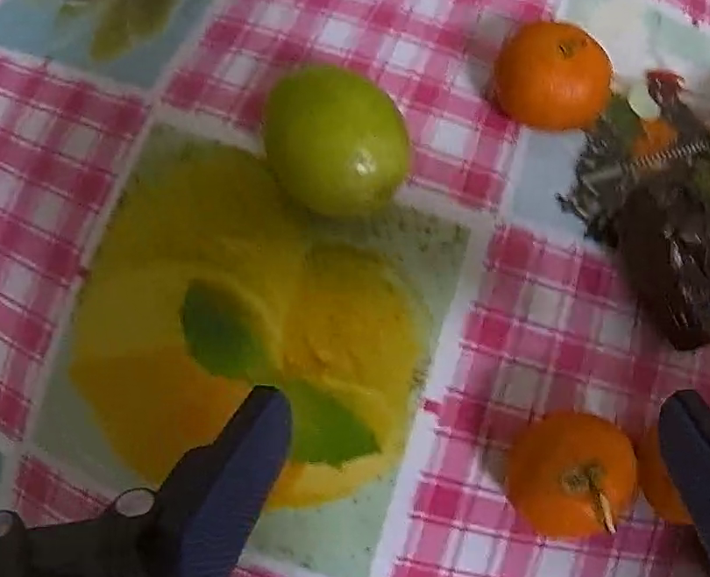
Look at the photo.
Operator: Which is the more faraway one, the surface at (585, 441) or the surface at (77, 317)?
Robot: The surface at (77, 317).
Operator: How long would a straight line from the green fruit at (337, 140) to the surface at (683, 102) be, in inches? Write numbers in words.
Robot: Six inches.
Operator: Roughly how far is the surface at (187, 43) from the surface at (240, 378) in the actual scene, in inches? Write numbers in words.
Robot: Five inches.
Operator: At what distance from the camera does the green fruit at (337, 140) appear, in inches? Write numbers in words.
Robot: Five inches.
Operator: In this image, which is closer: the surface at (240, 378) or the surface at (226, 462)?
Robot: The surface at (226, 462).
